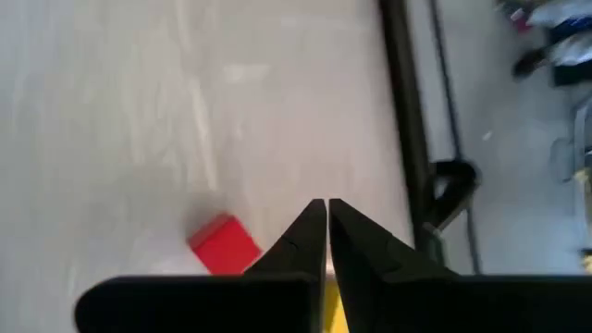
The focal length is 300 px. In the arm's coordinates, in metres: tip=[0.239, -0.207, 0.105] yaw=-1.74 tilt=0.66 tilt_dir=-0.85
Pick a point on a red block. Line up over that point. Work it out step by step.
Red block: at (224, 245)
Where the gripper would land: (237, 212)
Gap right in the picture ≈ -0.014 m
Gap up in the picture ≈ -0.021 m
Picture right, in the arm's axes = (cos(yaw), sin(yaw)) = (cos(-1.74), sin(-1.74)) = (-0.168, -0.986)
Picture up, in the arm's axes = (-sin(yaw), cos(yaw)) = (0.986, -0.168)
Move = gap right × picture right + gap up × picture up = -0.014 × (-0.168, -0.986) + (-0.021) × (0.986, -0.168) = (-0.018, 0.017) m
Target = tip + move = (0.239, -0.207) + (-0.018, 0.017) = (0.221, -0.190) m
Distance to move = √((-0.018)² + 0.017²) = 0.025 m
Lined up to begin with (within 0.02 m)? 0.025 ≥ 0.02, so no
